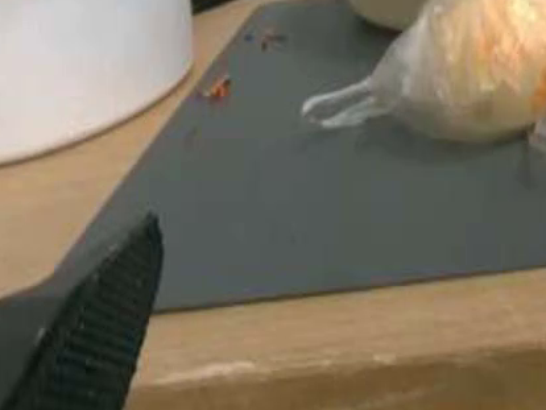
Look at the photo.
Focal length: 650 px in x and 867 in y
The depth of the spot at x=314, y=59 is 43.1 cm.
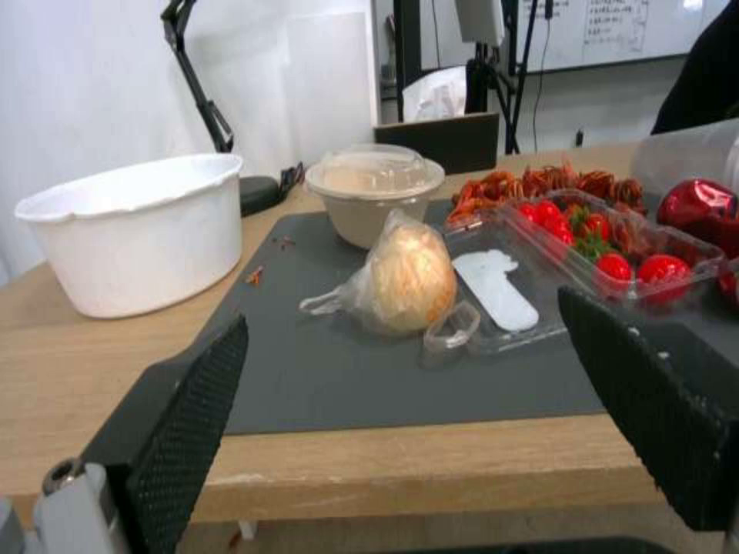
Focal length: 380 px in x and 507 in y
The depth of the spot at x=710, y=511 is 6.8 cm.
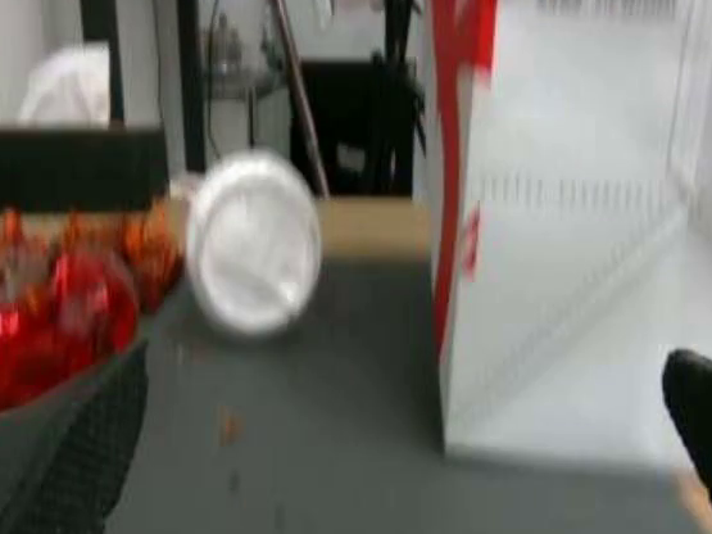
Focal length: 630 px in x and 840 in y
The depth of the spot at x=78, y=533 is 9.3 cm.
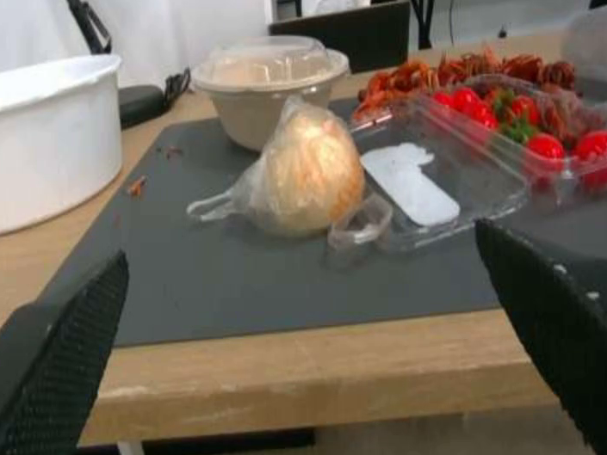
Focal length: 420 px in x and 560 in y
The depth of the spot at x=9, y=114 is 31.8 cm.
